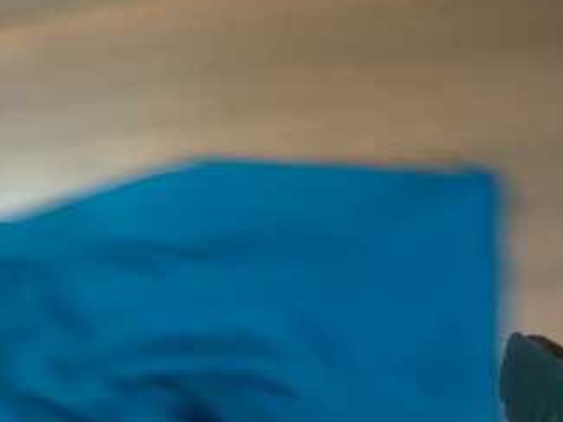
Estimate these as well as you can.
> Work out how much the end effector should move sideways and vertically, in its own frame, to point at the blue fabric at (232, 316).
0.9 centimeters to the left; 19.3 centimeters down.
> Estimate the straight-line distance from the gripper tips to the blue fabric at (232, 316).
30.5 centimeters.
